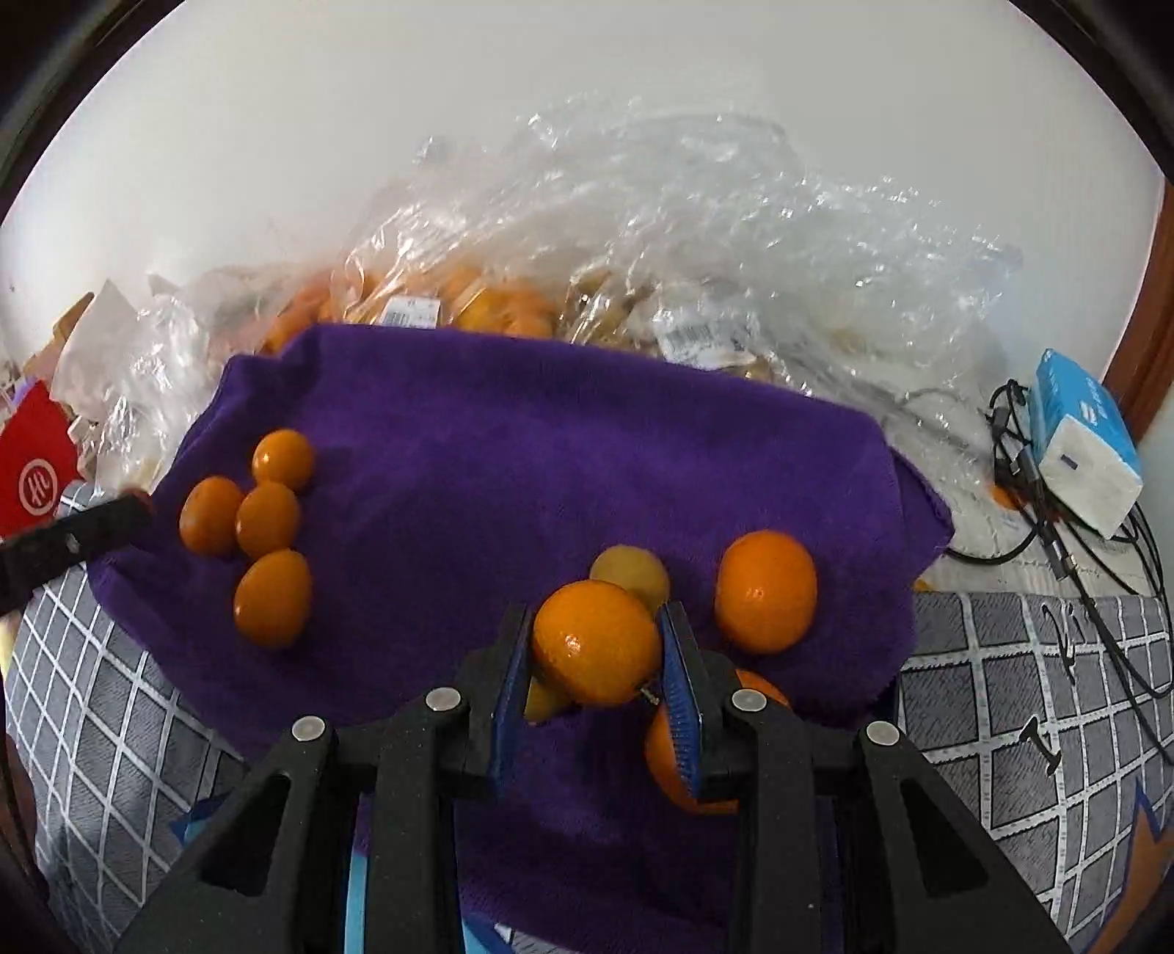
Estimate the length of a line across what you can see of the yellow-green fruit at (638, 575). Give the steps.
Real size ≈ 2.6 cm
Endpoints: (601, 553), (670, 595)
Size in pixels = √((670 - 601)² + (595 - 553)²) = 81 px
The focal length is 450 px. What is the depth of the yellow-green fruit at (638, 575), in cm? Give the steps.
Depth = focal length × real size / size in pixels = 450 × 2.6 / 81 = 14.4 cm
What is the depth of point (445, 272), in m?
0.260
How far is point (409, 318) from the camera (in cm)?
24.2
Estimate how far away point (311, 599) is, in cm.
14.7
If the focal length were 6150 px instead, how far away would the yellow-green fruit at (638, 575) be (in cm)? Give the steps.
Depth = focal length × real size / size in pixels = 6150 × 2.6 / 81 = 197.4 cm
